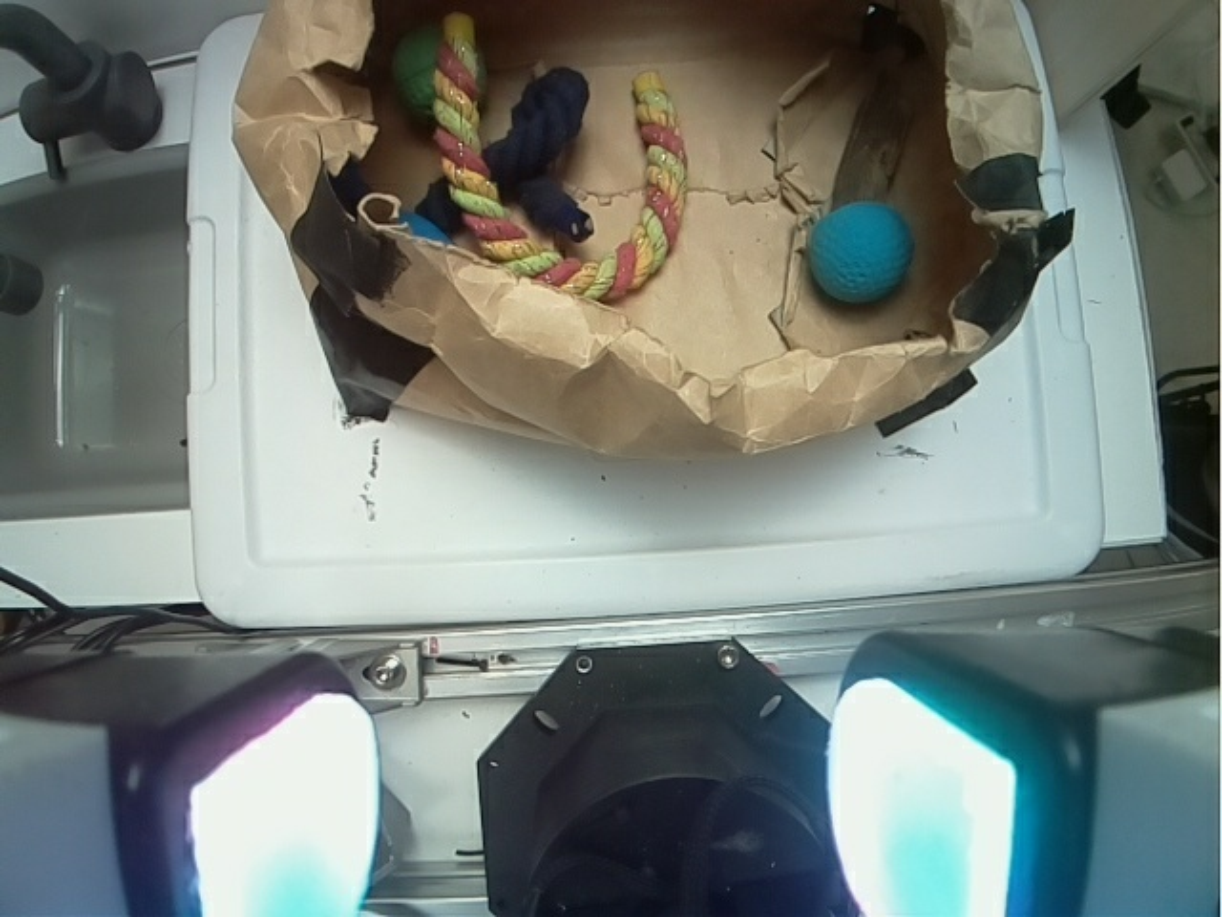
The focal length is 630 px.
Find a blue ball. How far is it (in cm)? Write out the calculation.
Pixel: (860, 249)
Edge pixels: (808, 253), (911, 253)
Size in pixels = 911 − 808 = 103 px
Real size ≈ 4.1 cm
Depth = focal length × real size / size in pixels = 630 × 4.1 / 103 = 25.1 cm
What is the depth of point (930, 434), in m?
0.286
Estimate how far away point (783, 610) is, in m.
0.283
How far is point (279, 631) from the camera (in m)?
0.289
